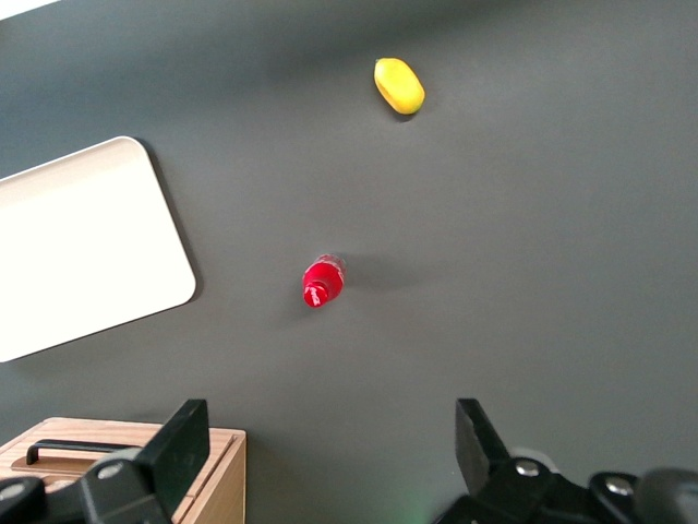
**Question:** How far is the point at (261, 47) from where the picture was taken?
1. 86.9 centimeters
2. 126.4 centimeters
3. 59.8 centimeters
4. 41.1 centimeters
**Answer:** 3

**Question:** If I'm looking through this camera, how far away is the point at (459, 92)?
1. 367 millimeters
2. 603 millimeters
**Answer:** 2

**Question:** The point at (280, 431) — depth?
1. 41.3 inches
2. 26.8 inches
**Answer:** 2

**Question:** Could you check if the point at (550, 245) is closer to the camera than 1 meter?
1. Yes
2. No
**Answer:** 1

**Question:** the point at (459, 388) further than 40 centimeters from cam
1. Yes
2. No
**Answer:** 1

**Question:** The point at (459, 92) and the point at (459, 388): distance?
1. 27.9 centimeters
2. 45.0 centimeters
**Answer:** 2

